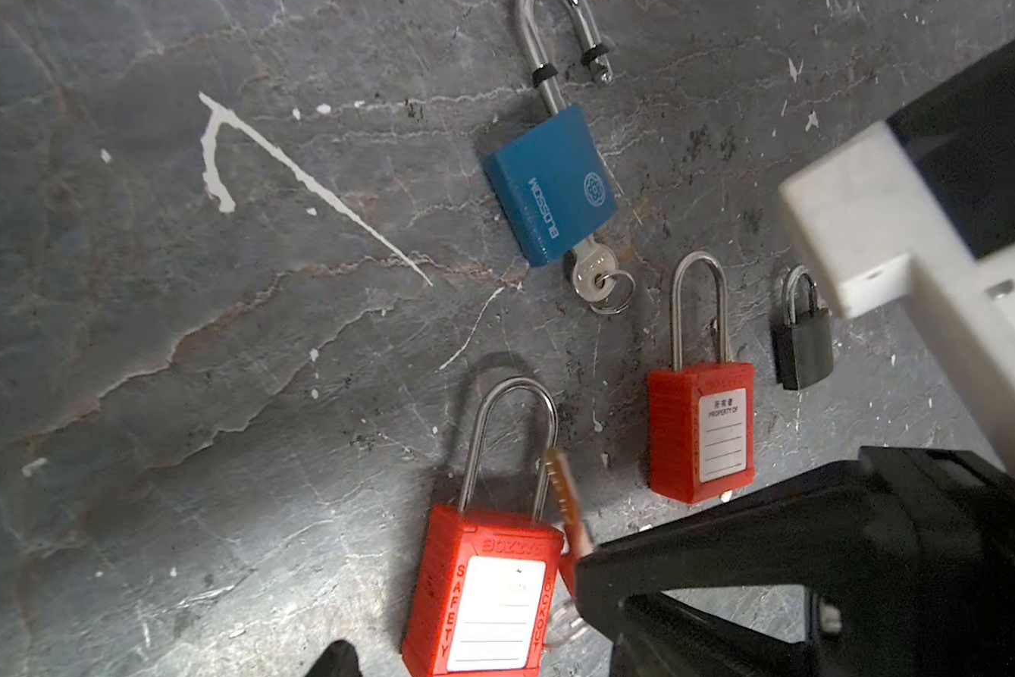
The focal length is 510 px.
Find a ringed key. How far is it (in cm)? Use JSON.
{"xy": [594, 272], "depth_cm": 17.2}
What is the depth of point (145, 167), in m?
0.116
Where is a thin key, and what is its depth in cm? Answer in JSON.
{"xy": [565, 496], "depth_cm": 16.8}
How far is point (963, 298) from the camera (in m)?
0.092
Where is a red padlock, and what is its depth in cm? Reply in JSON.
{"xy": [487, 598], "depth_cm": 14.7}
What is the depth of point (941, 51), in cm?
29.7
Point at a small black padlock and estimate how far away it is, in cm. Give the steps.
Position in the image: (803, 337)
Endpoints: (792, 267), (808, 386)
Apparent size = sqrt((808 - 792)**2 + (386 - 267)**2) = 120 px
True size ~ 5.2 cm
Depth = focal length * true size / apparent size = 510 * 5.2 / 120 = 22.1 cm
